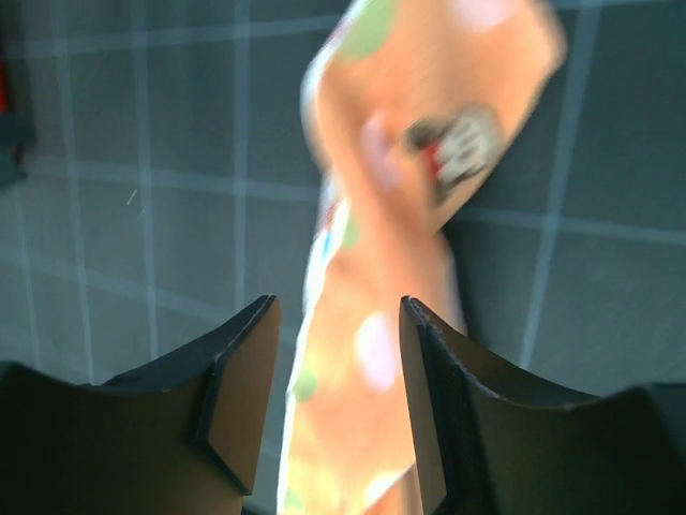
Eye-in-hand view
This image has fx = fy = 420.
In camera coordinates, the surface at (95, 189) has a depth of 39 cm.
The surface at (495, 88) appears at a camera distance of 21 cm.
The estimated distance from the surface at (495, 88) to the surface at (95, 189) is 36 cm.
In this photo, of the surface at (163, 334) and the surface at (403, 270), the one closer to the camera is the surface at (403, 270).
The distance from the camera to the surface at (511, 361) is 25 cm.
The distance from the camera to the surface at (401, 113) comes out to 23 cm.
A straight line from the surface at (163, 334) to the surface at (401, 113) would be 29 cm long.
